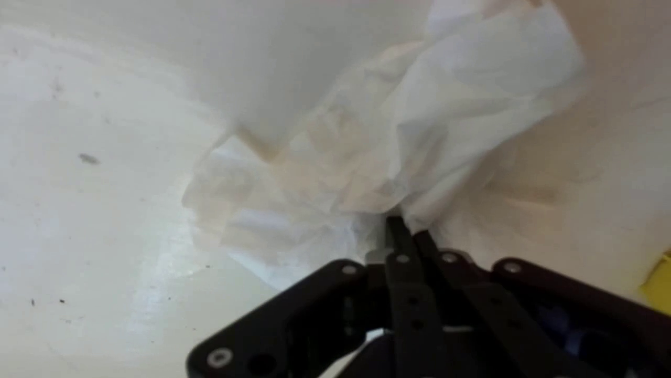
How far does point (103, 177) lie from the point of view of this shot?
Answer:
about 13.9 cm
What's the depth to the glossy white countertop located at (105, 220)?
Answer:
about 14.8 cm
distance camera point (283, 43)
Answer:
about 12.7 cm
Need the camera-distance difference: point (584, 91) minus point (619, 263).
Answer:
about -6.8 cm
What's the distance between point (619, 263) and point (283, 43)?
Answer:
about 22.8 cm
